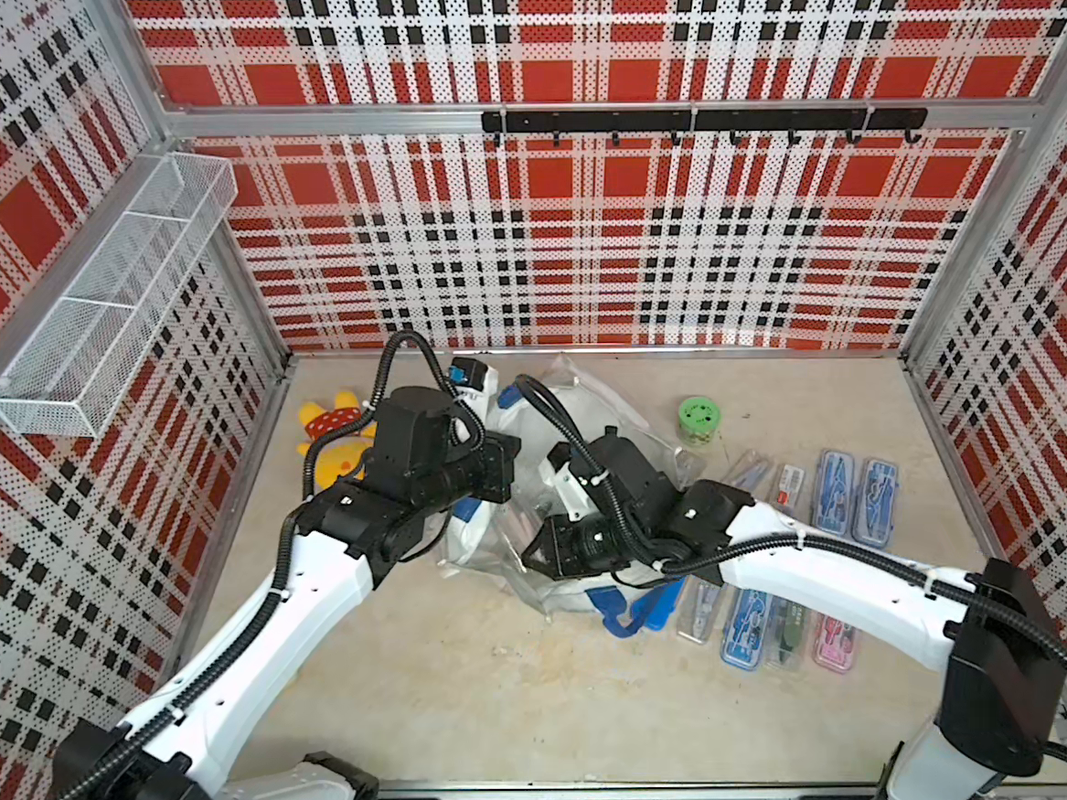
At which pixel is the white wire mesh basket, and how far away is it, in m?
(69, 376), 0.695 m
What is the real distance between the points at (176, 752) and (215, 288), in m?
0.854
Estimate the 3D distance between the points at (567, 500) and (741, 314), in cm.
68.1
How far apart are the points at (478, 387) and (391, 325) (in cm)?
62.7
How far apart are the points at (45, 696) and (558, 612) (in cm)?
55.9
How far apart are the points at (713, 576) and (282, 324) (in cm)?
97.0
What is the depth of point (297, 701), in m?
0.859
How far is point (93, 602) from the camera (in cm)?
79.4
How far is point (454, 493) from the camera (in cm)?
65.1
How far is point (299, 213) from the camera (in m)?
1.046
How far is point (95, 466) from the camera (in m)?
0.794
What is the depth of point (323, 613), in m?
0.496
